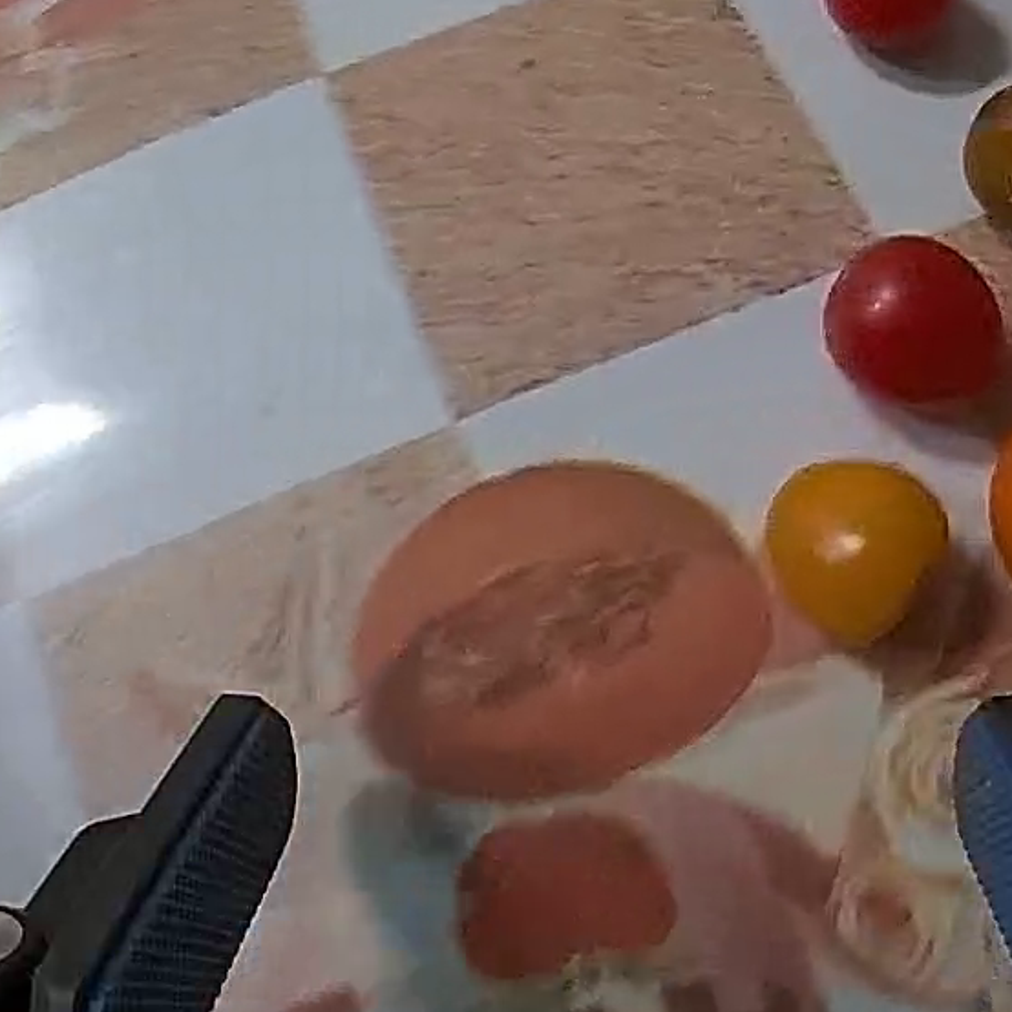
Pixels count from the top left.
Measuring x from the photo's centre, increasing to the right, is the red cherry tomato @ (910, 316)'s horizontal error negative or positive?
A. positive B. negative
A. positive
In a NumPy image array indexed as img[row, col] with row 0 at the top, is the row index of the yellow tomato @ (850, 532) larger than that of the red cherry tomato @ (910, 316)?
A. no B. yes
B. yes
